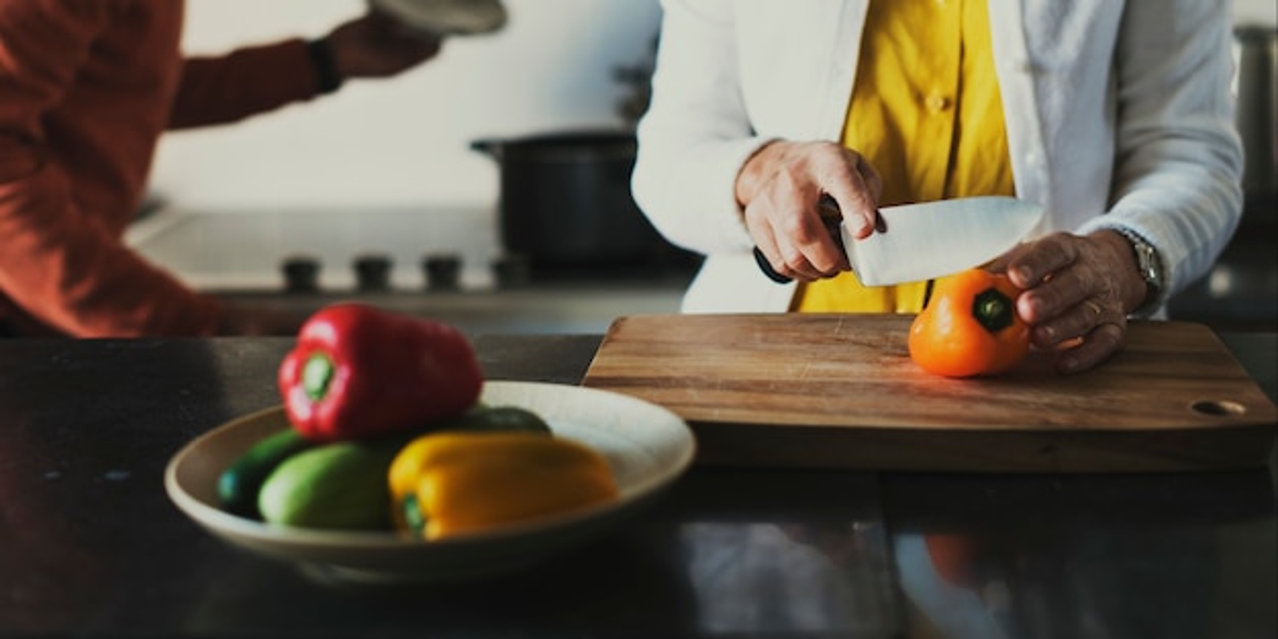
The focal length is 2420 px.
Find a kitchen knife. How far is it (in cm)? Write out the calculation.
Pixel: (931, 239)
Endpoints: (764, 272), (1042, 217)
Apparent size = sqrt((1042 - 764)^2 + (272 - 217)^2) = 283 px
Real size: about 29.0 cm
Distance from the camera = focal length * real size / apparent size = 2420 * 29.0 / 283 = 248.0 cm
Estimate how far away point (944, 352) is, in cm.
240.0
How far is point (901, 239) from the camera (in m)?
2.48
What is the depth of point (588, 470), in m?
2.01
